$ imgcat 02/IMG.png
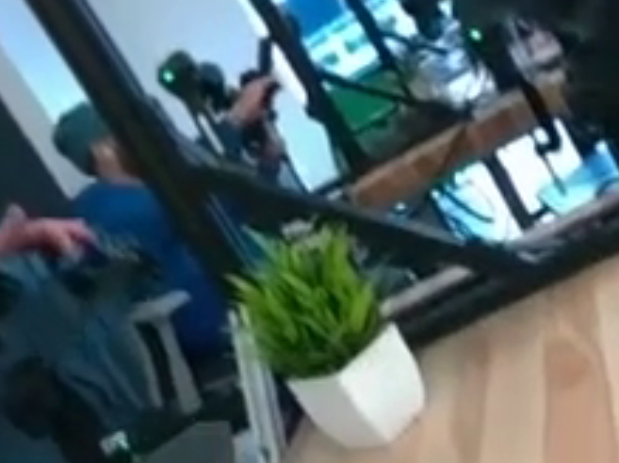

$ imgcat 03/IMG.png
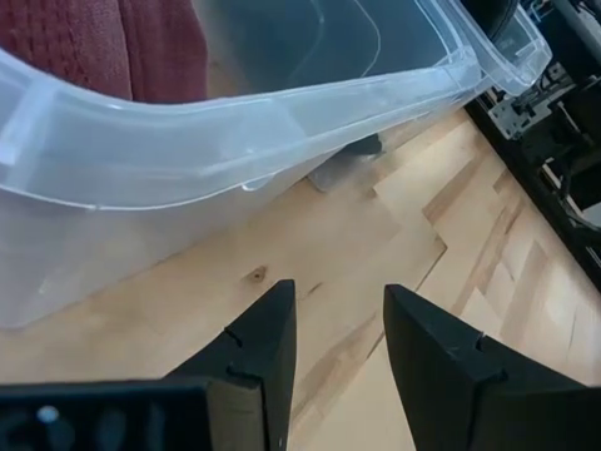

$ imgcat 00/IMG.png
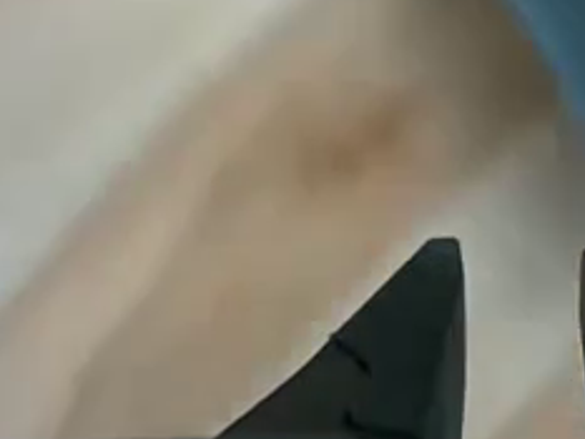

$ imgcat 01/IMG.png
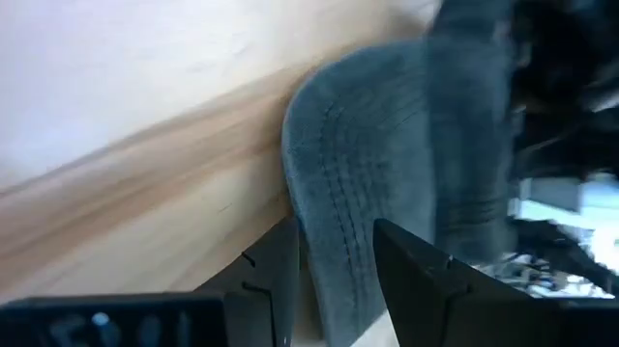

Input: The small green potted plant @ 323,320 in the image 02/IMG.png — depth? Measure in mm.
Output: 623
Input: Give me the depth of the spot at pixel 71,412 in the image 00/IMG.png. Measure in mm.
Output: 138
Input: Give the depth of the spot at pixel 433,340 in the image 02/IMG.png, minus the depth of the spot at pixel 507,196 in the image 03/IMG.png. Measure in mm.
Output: 232
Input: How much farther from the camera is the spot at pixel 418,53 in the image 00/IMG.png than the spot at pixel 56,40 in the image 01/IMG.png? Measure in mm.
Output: 57
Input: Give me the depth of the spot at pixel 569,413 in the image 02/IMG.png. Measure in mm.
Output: 535
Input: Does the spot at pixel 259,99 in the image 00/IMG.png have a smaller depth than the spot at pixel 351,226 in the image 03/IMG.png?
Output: Yes.
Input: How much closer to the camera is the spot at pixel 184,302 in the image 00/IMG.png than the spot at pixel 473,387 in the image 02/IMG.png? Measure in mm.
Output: 514
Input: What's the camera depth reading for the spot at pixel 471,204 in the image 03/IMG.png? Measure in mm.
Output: 476
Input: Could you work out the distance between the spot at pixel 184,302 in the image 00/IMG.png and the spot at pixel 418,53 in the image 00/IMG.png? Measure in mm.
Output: 55
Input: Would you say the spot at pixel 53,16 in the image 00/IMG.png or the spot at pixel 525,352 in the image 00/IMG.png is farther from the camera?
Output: spot at pixel 525,352 in the image 00/IMG.png
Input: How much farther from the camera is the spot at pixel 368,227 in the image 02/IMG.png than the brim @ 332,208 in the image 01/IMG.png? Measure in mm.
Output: 628
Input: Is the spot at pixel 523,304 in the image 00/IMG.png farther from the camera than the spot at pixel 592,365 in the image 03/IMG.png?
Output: No.
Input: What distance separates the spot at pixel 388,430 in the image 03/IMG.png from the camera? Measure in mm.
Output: 256
